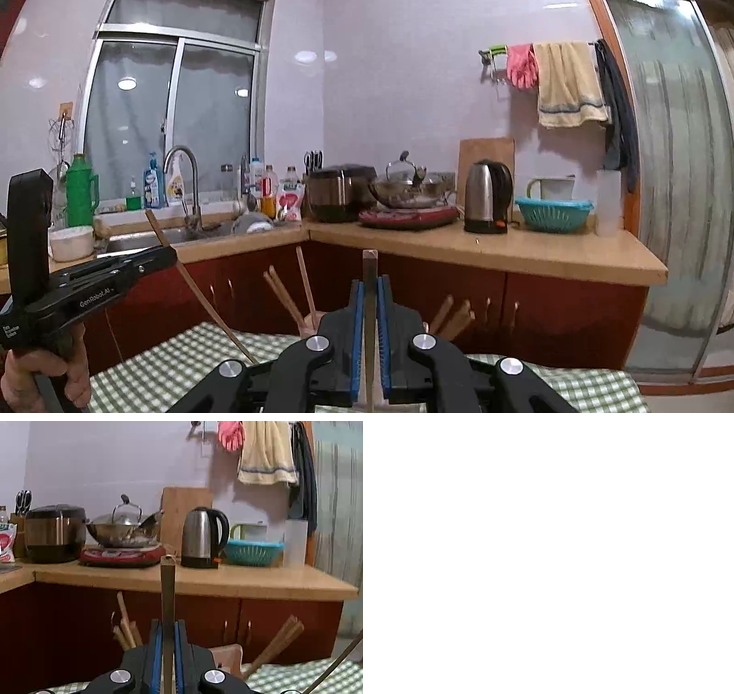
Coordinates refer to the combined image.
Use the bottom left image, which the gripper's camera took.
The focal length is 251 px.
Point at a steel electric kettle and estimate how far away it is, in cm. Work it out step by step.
Location: (203, 537)
Edges: (182, 535), (228, 540)
Apparent size = sqrt((228 - 182)^2 + (540 - 535)^2) = 46 px
True size ≈ 17.9 cm
Depth = focal length * true size / apparent size = 251 * 17.9 / 46 = 97.7 cm
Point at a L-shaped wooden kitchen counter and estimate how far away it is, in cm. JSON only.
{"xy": [249, 582], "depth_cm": 73.8}
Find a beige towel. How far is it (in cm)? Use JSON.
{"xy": [266, 451], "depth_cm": 107.7}
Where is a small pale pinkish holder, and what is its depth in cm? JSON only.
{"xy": [227, 655], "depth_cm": 41.9}
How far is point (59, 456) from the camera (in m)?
1.345
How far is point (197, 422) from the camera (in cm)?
118.5
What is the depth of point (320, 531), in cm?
140.9
